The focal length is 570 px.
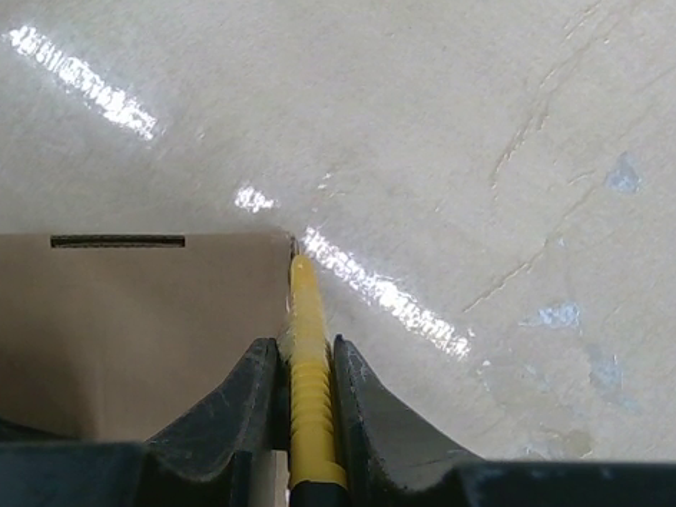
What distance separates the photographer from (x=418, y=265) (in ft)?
0.84

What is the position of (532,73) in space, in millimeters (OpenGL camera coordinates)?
(86, 80, -260)

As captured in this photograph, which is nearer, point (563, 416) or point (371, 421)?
point (371, 421)

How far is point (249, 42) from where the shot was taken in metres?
0.24

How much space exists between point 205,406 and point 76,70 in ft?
0.64

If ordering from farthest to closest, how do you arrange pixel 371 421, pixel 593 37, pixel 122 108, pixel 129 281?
pixel 593 37 → pixel 122 108 → pixel 129 281 → pixel 371 421

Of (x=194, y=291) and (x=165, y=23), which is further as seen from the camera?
(x=165, y=23)

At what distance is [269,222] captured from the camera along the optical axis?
0.25 meters

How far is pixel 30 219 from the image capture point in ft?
0.77

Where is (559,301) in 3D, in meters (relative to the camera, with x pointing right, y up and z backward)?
(0.102, -0.022, -0.264)

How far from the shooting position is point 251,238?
21.4 cm

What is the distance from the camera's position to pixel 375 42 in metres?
0.25

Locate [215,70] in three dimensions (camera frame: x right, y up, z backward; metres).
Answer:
(-0.053, 0.078, -0.243)

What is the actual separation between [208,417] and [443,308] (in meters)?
0.18

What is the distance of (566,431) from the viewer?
0.876 feet

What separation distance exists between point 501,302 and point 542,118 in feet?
0.28

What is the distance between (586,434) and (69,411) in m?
0.23

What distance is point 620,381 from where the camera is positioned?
26.9cm

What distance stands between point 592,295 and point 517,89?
101 mm

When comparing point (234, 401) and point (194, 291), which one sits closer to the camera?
point (234, 401)

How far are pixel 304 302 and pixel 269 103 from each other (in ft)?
0.39

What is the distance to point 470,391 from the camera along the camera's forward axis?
0.26 meters

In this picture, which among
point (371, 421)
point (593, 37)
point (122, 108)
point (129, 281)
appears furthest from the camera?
point (593, 37)
